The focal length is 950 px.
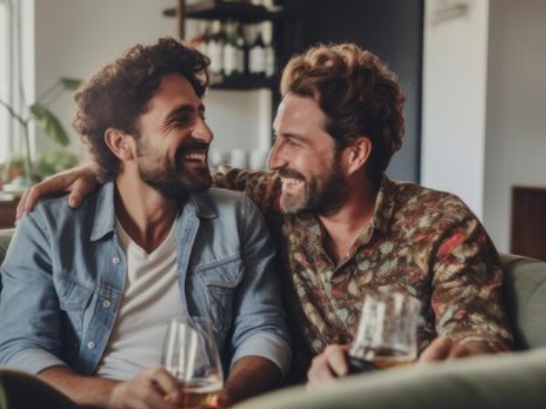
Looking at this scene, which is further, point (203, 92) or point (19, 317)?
point (203, 92)

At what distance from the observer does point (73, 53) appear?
5.39 m

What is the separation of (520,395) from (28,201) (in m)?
1.48

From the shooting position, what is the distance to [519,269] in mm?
2084

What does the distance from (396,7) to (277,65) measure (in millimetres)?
850

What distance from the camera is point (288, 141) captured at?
2212 mm

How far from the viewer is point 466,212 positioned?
201 centimetres

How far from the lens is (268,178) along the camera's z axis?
2304 mm

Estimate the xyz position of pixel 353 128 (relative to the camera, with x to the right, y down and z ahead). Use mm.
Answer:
(185, -174, 2189)

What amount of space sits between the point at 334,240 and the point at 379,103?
344 millimetres

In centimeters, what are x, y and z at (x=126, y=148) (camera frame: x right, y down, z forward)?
(-33, -13, 217)

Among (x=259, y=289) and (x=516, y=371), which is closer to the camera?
(x=516, y=371)

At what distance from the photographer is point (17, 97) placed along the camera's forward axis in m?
5.44

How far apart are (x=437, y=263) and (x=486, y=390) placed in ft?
4.05

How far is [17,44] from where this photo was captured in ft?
17.9

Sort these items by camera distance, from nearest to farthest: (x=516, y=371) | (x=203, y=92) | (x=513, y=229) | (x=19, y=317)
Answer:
(x=516, y=371)
(x=19, y=317)
(x=203, y=92)
(x=513, y=229)

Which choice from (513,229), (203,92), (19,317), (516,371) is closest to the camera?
(516,371)

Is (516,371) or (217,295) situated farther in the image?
(217,295)

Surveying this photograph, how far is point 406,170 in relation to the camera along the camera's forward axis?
534cm

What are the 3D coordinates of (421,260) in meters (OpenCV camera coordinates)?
(0.31, 0.12, 1.99)

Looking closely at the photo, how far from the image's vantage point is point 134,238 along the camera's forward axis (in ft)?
6.84

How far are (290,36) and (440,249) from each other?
3.95m

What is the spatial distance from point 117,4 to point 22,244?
12.2 ft
